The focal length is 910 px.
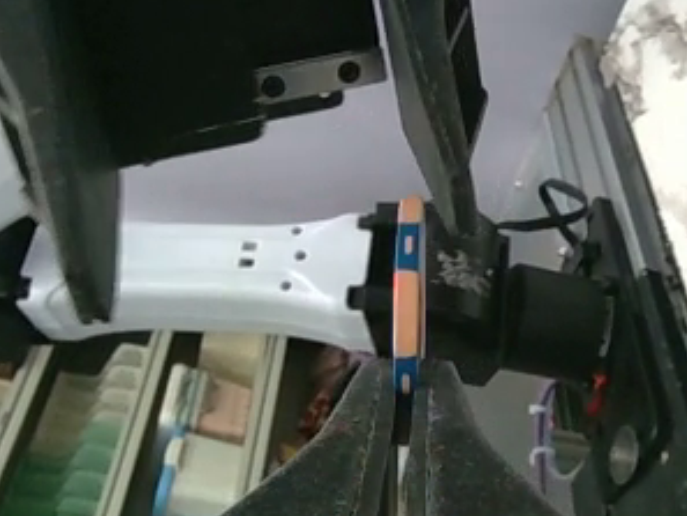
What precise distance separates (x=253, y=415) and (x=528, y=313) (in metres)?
2.227

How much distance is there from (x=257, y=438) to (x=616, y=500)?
217.5 cm

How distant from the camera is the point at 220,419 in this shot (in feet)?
8.637

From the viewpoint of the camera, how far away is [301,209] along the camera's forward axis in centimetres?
85.7

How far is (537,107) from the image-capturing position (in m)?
0.762

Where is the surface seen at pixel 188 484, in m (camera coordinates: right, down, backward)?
(-0.400, 0.595, -2.440)

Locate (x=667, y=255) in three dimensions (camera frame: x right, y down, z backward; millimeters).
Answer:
(176, -1, -478)

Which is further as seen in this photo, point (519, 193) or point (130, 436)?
point (130, 436)

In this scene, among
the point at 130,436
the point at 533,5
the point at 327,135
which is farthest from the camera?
the point at 130,436

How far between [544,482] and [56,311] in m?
0.314

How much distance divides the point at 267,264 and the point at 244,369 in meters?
2.332

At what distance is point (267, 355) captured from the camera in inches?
111.14

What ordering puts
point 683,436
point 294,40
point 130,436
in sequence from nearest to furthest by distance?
point 294,40 → point 683,436 → point 130,436

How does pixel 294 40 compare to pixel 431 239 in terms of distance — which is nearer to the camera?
pixel 294 40

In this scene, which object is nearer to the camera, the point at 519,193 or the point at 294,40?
the point at 294,40

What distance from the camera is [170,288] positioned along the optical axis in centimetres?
50.6

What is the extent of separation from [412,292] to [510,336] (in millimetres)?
377

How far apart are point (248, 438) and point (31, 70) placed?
8.125 ft

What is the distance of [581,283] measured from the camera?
509mm

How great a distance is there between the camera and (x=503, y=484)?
0.089 m

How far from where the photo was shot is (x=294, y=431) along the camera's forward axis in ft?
9.157

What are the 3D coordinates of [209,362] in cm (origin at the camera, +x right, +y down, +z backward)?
(-39.7, 31.4, -280.4)

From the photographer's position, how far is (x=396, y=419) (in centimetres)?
11.4
